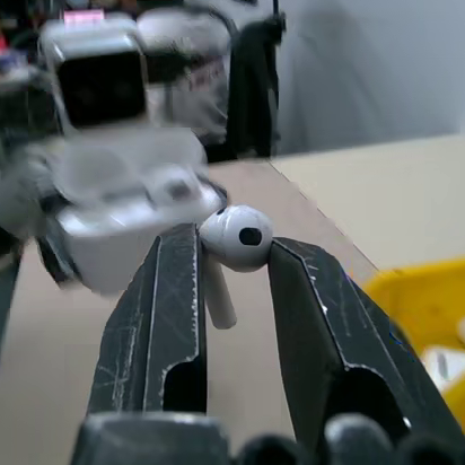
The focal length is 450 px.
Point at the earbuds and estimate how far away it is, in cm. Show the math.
Location: (235, 236)
Endpoints: (207, 221), (268, 251)
Apparent size = sqrt((268 - 207)**2 + (251 - 221)**2) = 68 px
Actual size ~ 1.5 cm
Depth = focal length * actual size / apparent size = 450 * 1.5 / 68 = 9.9 cm
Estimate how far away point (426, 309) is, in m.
0.352
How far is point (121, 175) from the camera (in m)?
0.188
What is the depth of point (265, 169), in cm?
70.9
